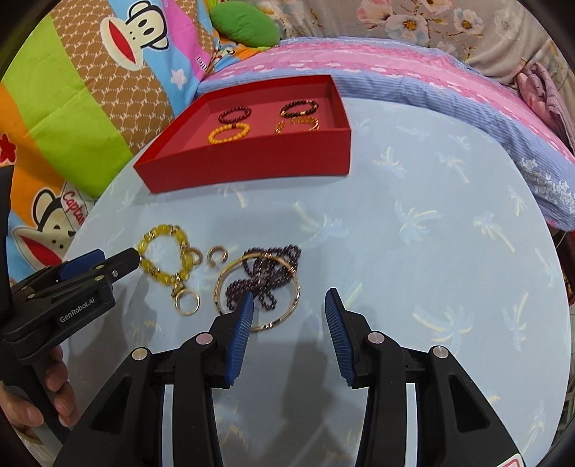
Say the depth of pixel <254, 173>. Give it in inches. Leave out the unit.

8.3

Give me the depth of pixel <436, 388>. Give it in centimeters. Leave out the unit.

4.8

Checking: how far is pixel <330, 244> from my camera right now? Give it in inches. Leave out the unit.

6.5

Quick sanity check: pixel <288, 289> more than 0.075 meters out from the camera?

Yes

